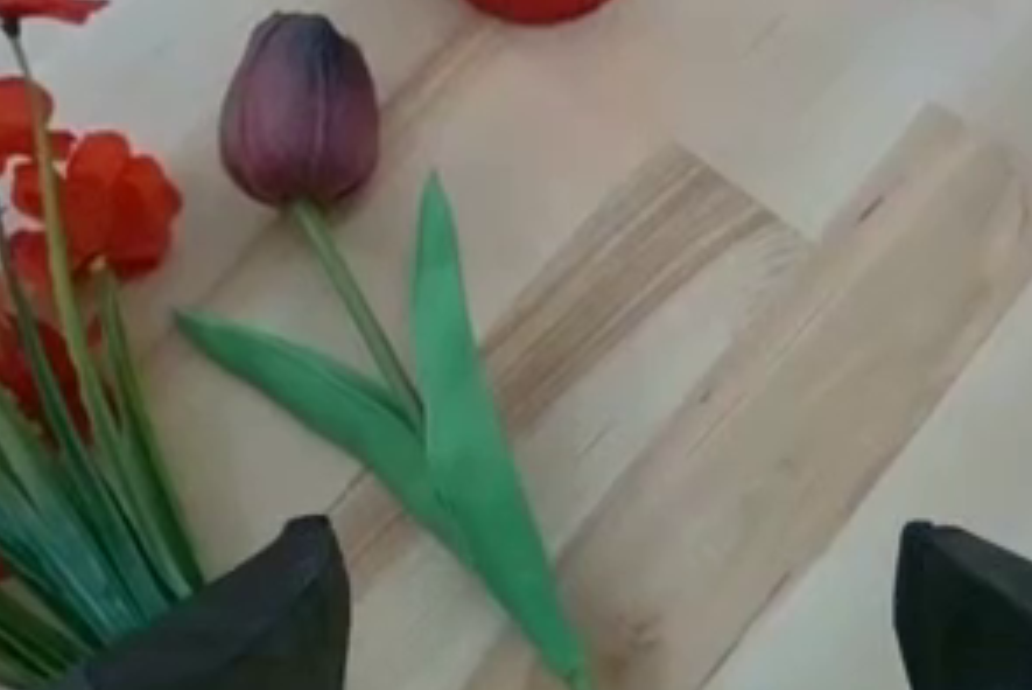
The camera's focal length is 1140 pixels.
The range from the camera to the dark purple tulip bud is 240 mm.
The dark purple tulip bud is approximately 34 mm in width.
